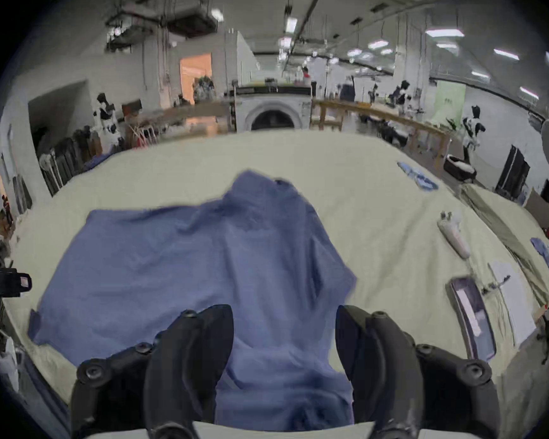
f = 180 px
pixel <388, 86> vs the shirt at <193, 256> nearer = shirt at <193, 256>
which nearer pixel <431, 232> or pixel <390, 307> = pixel <390, 307>
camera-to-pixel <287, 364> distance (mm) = 148
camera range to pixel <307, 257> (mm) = 255
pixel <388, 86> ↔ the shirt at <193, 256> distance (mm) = 7371
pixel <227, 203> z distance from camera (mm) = 343
